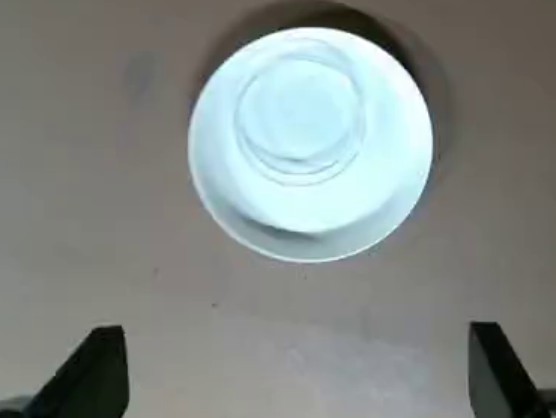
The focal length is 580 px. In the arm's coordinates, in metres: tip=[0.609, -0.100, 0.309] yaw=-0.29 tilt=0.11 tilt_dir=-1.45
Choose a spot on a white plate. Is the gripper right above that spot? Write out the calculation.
White plate: at (310, 130)
Where the gripper would land: (306, 113)
Offset right in the picture ≈ 0.002 m
Offset up in the picture ≈ -0.014 m
Picture right, in the arm's axes = (cos(yaw), sin(yaw)) = (cos(-0.29), sin(-0.29)) = (0.958, -0.286)
Picture up, in the arm's axes = (-sin(yaw), cos(yaw)) = (0.286, 0.958)
Move = offset right × picture right + offset up × picture up = 0.002 × (0.958, -0.286) + (-0.014) × (0.286, 0.958) = (-0.002, -0.014) m
Goal = tip + move = (0.609, -0.100) + (-0.002, -0.014) = (0.607, -0.114) m
Length of the move = √((-0.002)² + (-0.014)²) = 0.014 m
Lined up (within 0.02 m)? 0.014 < 0.02, so yes
